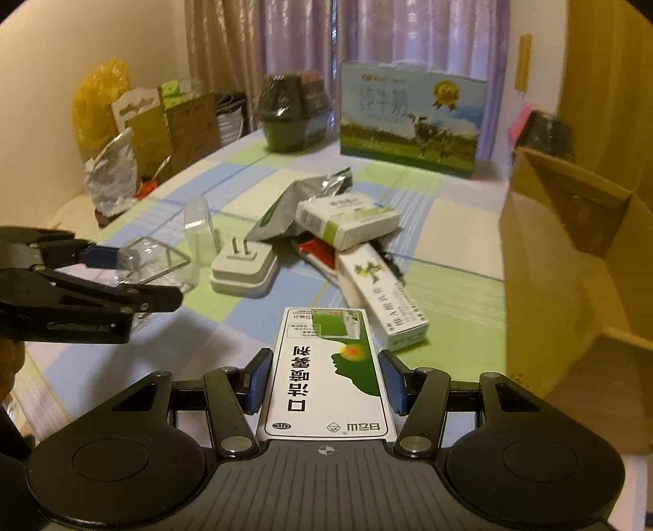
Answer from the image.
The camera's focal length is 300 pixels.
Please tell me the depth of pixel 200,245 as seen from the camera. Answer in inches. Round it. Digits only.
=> 13
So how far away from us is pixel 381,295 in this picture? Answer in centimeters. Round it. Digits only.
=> 27
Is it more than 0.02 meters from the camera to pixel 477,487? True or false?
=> true
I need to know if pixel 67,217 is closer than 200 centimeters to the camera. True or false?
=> true
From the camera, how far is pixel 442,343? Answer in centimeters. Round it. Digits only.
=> 26
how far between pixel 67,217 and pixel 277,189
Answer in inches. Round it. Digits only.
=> 53
